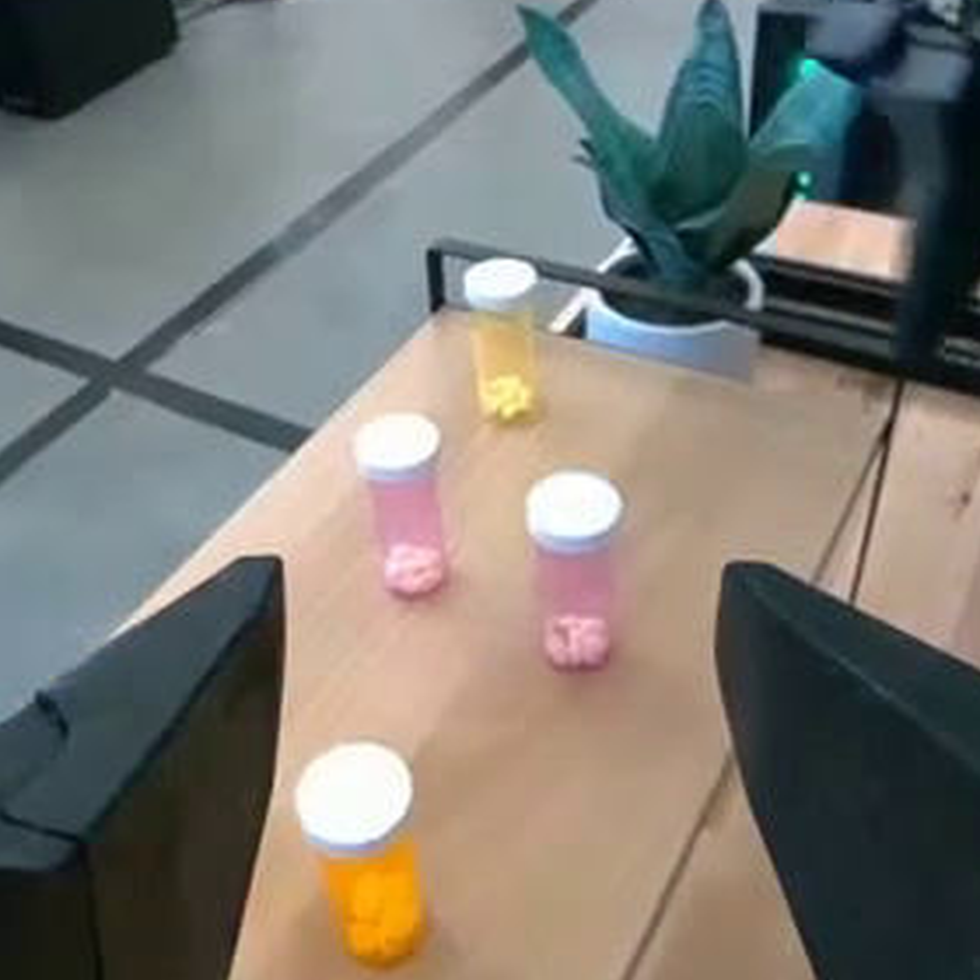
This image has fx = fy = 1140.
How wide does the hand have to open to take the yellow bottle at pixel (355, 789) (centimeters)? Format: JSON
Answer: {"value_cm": 2.2}
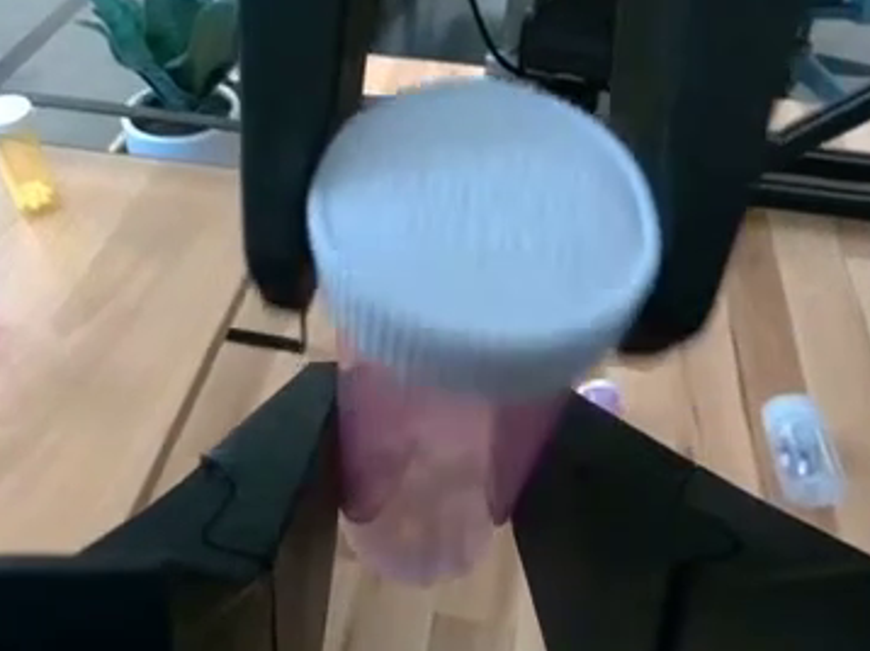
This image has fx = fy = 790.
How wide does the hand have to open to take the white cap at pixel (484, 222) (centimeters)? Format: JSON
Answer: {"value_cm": 3.0}
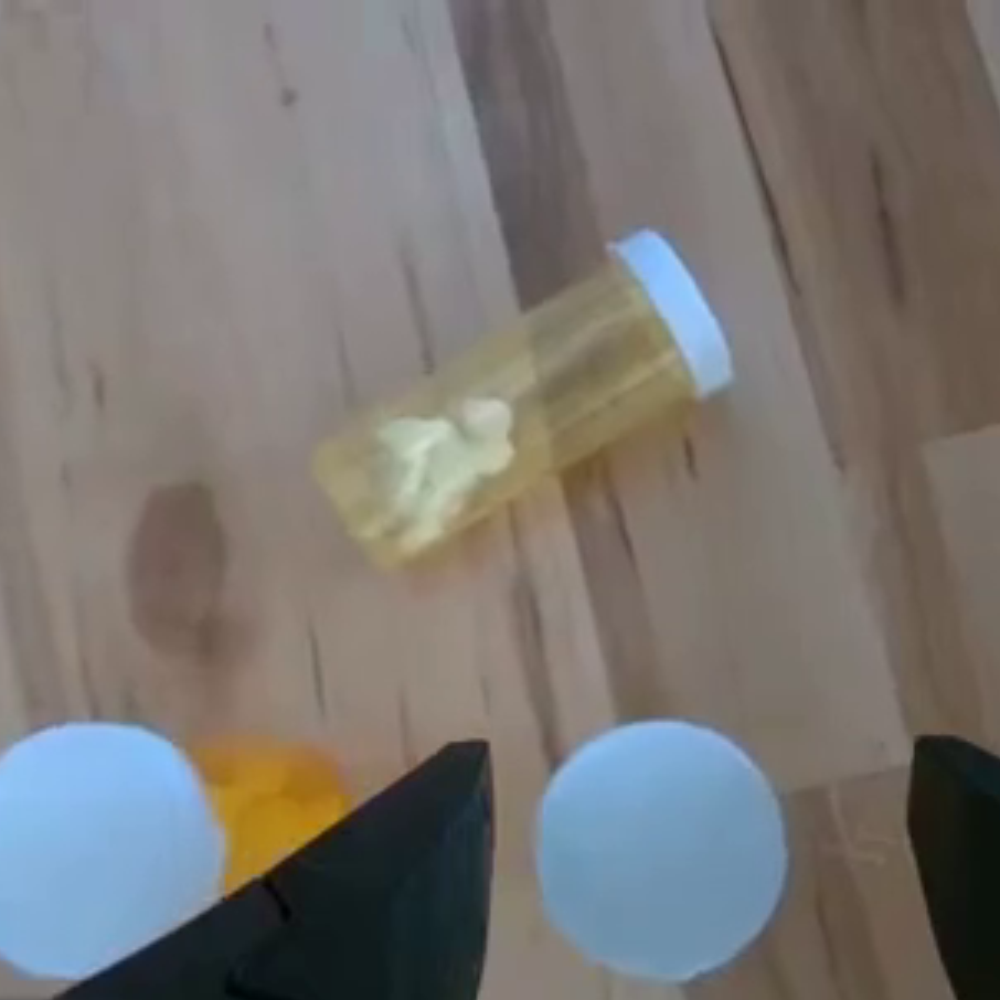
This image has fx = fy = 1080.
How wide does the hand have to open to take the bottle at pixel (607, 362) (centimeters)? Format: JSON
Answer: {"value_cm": 2.4}
